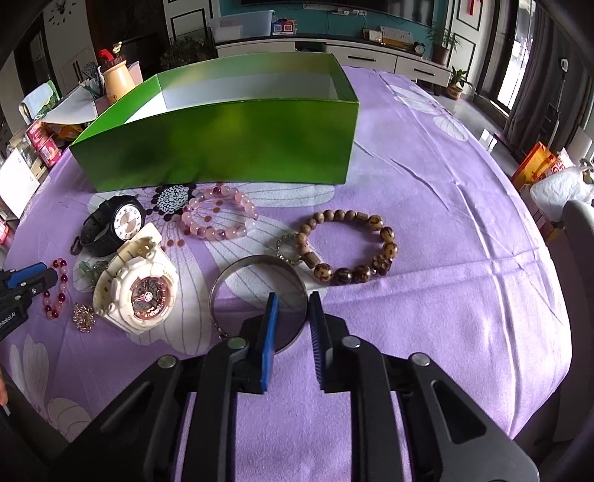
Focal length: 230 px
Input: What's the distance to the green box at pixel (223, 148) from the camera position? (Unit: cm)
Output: approx. 15.7 centimetres
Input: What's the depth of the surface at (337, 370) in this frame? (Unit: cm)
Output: approx. 6.8 centimetres
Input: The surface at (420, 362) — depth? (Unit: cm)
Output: approx. 6.1 centimetres
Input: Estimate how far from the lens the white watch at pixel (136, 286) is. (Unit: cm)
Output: approx. 10.1 centimetres
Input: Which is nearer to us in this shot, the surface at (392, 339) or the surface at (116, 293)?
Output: the surface at (116, 293)
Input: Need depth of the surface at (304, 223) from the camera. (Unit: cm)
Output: approx. 15.8 centimetres
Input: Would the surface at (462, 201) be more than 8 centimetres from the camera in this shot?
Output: yes
